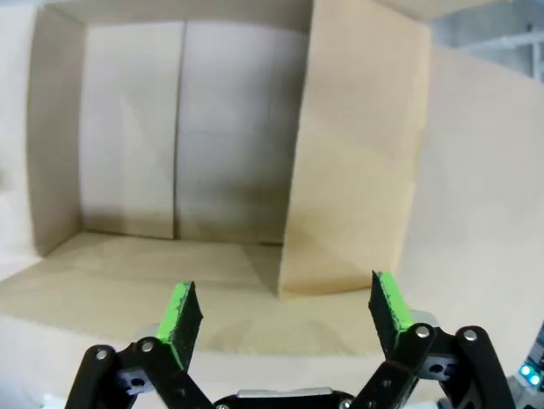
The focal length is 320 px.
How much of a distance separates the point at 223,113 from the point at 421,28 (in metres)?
0.216

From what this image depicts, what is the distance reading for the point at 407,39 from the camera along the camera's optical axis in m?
0.216

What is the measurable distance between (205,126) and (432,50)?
0.963ft

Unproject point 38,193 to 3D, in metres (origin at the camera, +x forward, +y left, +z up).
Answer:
(0.255, 0.228, 0.012)

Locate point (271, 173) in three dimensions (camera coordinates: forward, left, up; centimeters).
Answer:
(35.4, 0.1, 3.4)

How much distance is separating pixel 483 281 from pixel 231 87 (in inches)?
18.09

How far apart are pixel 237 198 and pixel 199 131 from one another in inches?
3.36

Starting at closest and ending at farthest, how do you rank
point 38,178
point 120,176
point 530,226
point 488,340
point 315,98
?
1. point 488,340
2. point 315,98
3. point 38,178
4. point 120,176
5. point 530,226

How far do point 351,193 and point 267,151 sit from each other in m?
0.132

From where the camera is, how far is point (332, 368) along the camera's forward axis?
422mm

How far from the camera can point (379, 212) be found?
257 mm

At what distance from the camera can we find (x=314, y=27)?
0.654 ft

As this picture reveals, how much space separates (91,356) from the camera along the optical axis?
0.087 meters

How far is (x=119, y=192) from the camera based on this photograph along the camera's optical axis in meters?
0.345

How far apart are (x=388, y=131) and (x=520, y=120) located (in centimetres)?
31.2

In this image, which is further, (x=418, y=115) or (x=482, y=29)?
(x=482, y=29)

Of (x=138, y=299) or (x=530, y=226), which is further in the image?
(x=530, y=226)

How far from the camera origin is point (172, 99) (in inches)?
12.79

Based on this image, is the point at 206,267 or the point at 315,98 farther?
the point at 206,267

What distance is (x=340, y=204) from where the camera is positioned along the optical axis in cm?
24.5

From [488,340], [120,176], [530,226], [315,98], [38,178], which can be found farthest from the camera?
[530,226]

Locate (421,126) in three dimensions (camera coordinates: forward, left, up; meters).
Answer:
(0.242, -0.124, 0.066)

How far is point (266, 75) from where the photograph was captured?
0.327 metres
